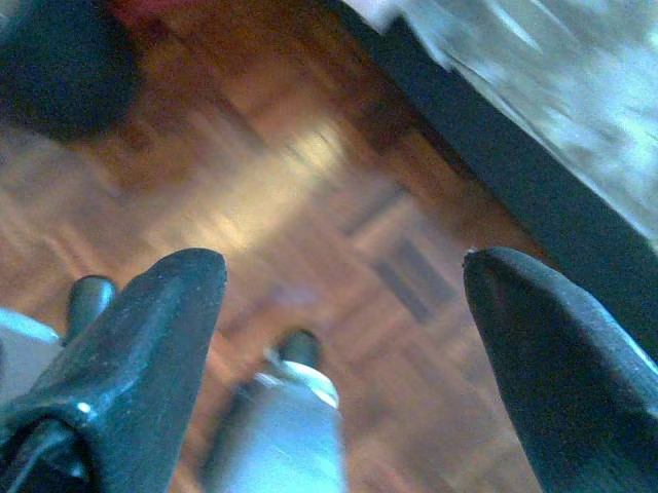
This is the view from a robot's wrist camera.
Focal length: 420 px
At what distance from the camera does the surface at x=532, y=70 appear (m)?
It's 0.397 m away.
camera to the surface at x=245, y=291 longer than camera to the surface at x=547, y=35? Write 1 for yes and 0 for no.
1
For the surface at x=448, y=416 and the surface at x=517, y=358, whose distance to the camera is larger?
That would be the surface at x=448, y=416.
What's the depth to the surface at x=549, y=86 (m)?
I'd estimate 0.396 m.
Where along the depth axis is the surface at x=632, y=214, counting from the camera (m)?
0.434 m.
what is distance between the surface at x=547, y=35 and the surface at x=517, y=358
(Unit: m)
0.383 m or so.
